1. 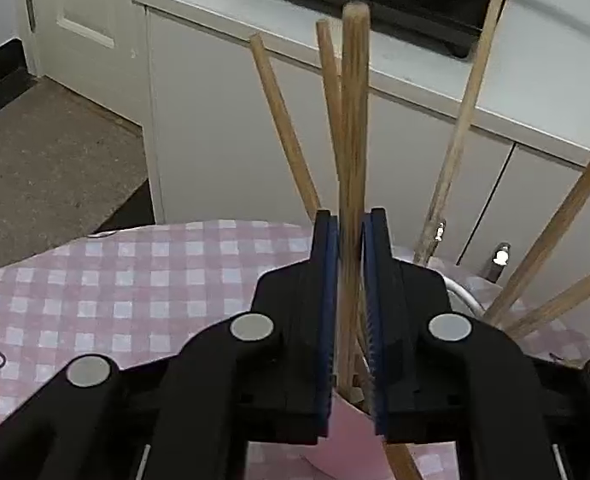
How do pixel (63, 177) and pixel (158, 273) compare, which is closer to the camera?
Of pixel (158, 273) and pixel (63, 177), the one nearer the lens is pixel (158, 273).
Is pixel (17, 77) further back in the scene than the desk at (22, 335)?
Yes.
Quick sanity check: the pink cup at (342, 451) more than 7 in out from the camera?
Yes.
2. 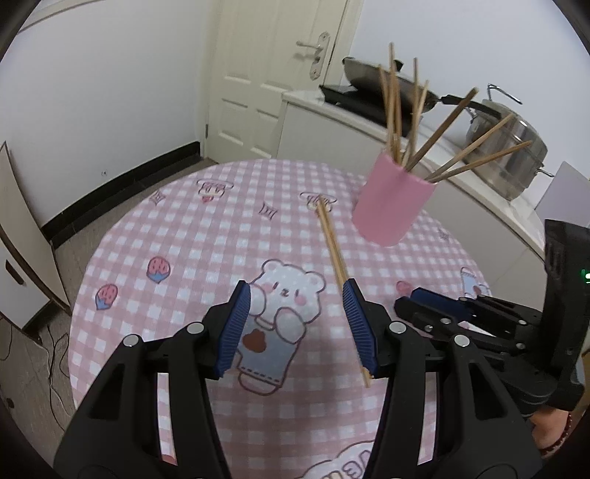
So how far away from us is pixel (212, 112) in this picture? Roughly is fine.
The camera's distance to pixel (212, 112) comes out to 54 in.
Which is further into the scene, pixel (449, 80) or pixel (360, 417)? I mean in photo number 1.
Of pixel (449, 80) and pixel (360, 417), the one farther from the camera is pixel (449, 80).
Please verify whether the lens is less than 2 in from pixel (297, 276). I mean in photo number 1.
No.
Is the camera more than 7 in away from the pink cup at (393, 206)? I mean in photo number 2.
Yes.
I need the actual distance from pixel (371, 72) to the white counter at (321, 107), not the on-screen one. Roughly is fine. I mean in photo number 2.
The distance separating pixel (371, 72) and the white counter at (321, 107) is roughly 7 in.
